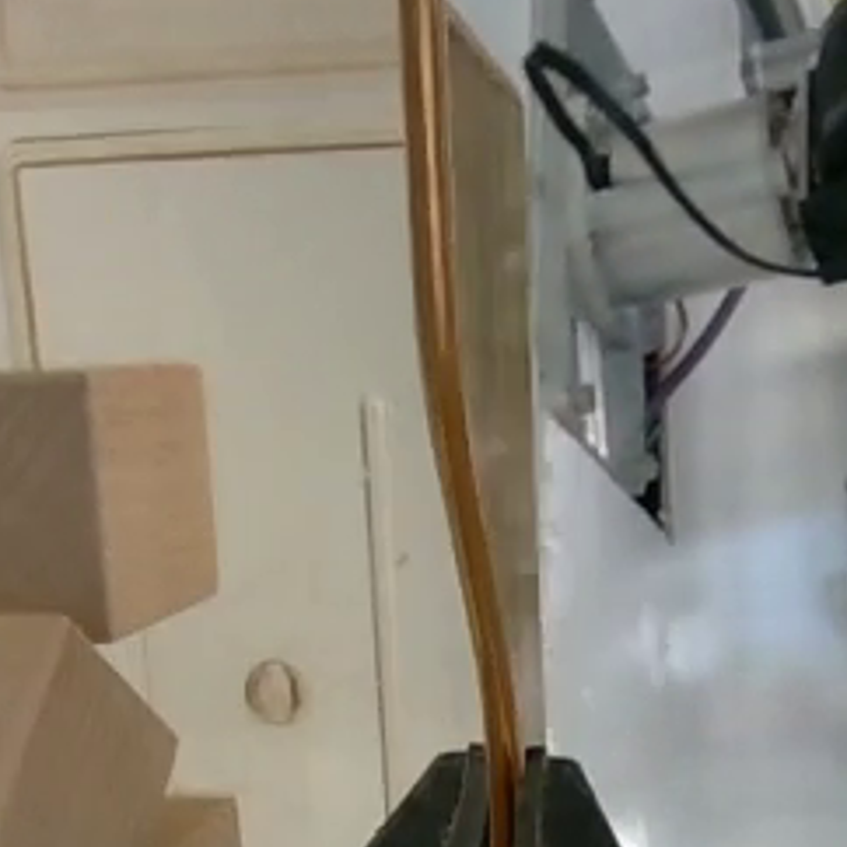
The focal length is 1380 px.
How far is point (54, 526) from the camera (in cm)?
12.2
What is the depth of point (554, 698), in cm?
44.3
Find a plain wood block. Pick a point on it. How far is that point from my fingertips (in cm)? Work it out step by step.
Where the fingertips would meet: pixel (504, 789), depth: about 14.9 cm
Plain wood block: pixel (12, 491), depth: about 12.1 cm
Forward = object depth - fingertip depth = 12.1 - 14.9 = -2.8 cm
Right of the fingertips: about -4.2 cm
Down from the fingertips: about -3.0 cm
Distance = sqrt(forward^2 + right^2 + down^2) = sqrt((-2.8)^2 + (-4.2)^2 + (-3.0)^2) = 5.9 cm
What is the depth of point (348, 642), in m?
0.172
